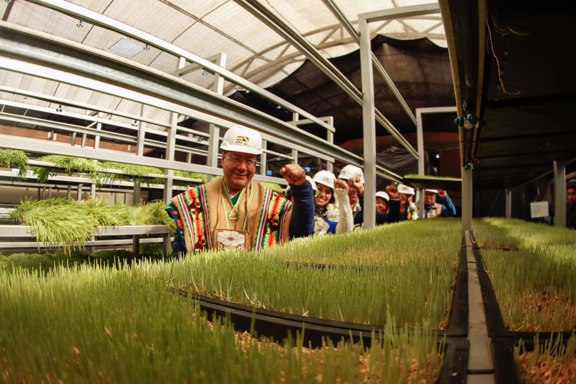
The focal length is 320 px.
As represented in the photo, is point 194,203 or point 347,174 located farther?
point 347,174

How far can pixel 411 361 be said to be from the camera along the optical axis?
0.28 m

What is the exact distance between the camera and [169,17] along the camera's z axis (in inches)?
141

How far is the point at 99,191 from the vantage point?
3.45 metres

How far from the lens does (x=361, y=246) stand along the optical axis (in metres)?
0.89

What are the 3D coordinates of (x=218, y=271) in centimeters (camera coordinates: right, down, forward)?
(-12, 13, 54)

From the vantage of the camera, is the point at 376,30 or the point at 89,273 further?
the point at 376,30

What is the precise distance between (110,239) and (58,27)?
2.59m

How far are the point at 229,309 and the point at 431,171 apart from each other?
681 centimetres

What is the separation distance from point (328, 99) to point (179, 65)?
395cm

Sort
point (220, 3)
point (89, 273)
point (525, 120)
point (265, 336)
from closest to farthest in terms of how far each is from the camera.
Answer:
point (265, 336) → point (89, 273) → point (525, 120) → point (220, 3)

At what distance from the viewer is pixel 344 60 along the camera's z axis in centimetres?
498

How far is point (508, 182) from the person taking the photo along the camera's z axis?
2.72m

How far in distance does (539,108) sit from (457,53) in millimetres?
333

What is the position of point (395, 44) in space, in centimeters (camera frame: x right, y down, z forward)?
(160, -220, 482)

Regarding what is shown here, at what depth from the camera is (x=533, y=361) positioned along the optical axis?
0.29m

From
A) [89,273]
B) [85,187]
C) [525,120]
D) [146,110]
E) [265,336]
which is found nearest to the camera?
[265,336]

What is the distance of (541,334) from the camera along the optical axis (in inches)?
12.9

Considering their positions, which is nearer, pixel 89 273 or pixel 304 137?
pixel 89 273

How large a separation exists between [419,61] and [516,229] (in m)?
4.14

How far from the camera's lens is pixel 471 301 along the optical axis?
1.50 feet

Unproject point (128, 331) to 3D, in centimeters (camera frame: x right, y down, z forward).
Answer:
(-16, 14, 32)

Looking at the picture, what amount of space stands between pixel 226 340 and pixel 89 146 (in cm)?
488
